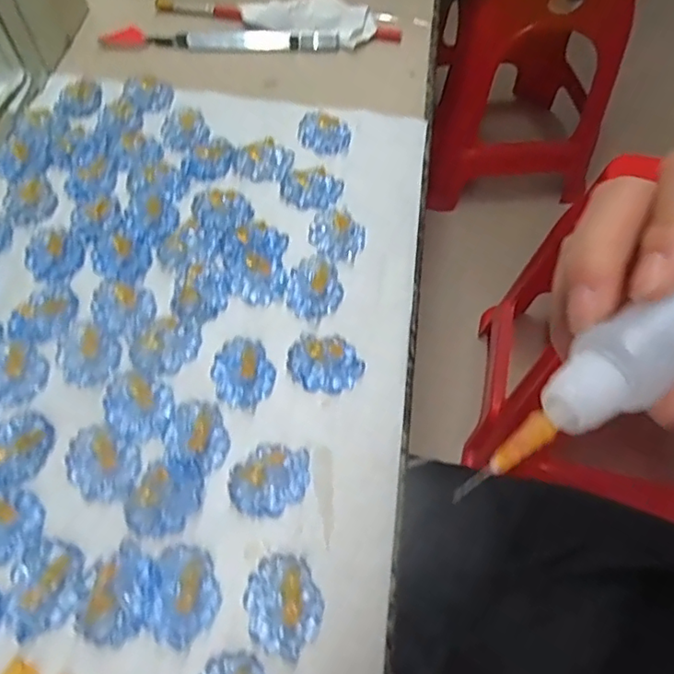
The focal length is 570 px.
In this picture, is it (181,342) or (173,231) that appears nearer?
(181,342)

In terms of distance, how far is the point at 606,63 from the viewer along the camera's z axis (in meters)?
1.040

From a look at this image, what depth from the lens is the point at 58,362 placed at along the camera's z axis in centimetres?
29.4

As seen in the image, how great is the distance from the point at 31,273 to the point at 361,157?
211 millimetres

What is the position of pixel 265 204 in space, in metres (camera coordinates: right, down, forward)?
(-0.044, -0.081, 0.352)

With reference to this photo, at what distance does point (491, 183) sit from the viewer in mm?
1301

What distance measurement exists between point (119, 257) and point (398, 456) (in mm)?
190

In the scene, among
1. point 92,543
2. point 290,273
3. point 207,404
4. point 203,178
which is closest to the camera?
point 92,543

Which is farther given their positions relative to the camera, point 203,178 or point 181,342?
point 203,178

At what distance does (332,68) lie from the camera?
43.8 centimetres

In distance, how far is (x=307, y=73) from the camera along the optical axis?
437 mm

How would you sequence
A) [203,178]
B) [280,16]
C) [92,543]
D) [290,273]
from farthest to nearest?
[280,16] > [203,178] > [290,273] > [92,543]

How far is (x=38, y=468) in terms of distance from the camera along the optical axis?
0.267 meters

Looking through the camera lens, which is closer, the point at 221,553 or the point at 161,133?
the point at 221,553

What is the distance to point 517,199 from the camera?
52.29 inches

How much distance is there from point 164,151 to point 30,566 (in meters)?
0.256

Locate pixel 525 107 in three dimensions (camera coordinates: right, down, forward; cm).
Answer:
(49.7, -60.7, 151.6)

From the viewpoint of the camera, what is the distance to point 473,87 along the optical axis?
1.149 meters

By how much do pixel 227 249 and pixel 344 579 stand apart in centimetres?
18.7

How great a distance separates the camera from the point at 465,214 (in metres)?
1.354

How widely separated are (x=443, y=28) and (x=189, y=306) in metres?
0.989

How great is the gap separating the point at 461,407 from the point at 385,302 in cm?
103.1

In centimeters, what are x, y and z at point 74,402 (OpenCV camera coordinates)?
(-12.9, 3.2, 28.2)
